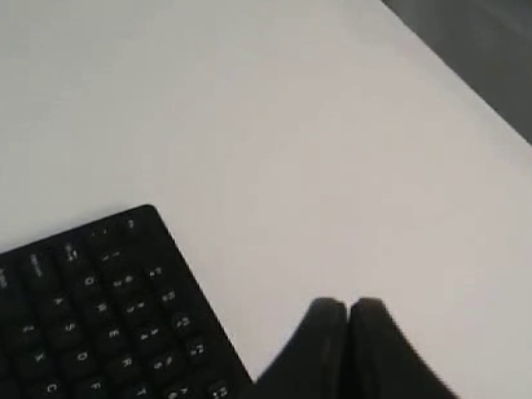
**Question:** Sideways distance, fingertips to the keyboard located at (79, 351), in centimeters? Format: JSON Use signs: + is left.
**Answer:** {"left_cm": 13.9}

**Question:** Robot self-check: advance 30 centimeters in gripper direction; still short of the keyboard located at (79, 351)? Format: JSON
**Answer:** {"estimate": false}

